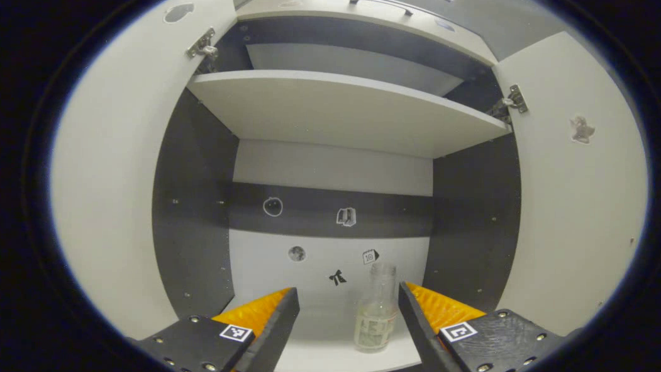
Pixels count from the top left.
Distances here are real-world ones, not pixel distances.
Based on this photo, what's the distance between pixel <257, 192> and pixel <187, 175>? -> 20.4 cm
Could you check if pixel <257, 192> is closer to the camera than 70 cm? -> yes
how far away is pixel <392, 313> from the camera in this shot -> 23.3 cm
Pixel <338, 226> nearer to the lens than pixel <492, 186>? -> no
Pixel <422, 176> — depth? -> 48.2 cm
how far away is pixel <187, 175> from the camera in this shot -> 23.4 cm
